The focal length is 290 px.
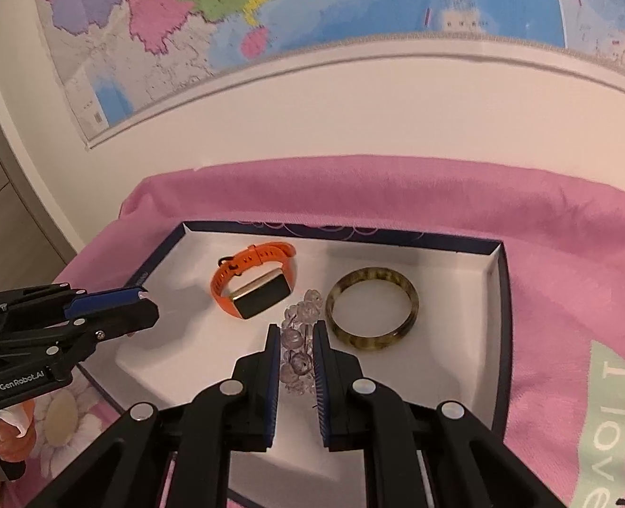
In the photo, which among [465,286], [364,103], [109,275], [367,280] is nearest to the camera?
[465,286]

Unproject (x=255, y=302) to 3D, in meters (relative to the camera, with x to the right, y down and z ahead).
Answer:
(-0.041, 0.035, 0.203)

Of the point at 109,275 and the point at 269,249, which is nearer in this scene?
the point at 269,249

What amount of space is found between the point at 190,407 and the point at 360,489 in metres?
0.11

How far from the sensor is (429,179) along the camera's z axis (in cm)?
23.8

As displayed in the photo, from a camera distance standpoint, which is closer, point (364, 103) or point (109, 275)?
point (364, 103)

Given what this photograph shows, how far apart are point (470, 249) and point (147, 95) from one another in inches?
16.94

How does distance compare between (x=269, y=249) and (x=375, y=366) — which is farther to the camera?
(x=269, y=249)

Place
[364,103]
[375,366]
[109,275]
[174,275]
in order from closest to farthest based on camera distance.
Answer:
[375,366], [364,103], [174,275], [109,275]

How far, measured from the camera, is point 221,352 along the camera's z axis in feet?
0.63

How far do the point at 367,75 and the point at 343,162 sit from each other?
90 mm

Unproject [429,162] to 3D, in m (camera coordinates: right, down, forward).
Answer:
(0.106, -0.082, 0.238)

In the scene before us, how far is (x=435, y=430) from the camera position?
63mm

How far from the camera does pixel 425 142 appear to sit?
0.24 meters

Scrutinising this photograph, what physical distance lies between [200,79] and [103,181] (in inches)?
18.32

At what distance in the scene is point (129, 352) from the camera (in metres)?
0.21

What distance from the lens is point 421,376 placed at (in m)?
0.15

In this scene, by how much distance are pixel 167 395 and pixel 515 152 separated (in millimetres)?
343

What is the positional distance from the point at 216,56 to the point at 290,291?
0.26m

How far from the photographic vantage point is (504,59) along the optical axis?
0.494ft

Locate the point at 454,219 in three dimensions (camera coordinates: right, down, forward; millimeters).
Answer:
(129, -32, 241)

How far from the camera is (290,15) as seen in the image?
0.19 meters

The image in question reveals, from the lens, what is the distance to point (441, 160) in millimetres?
234
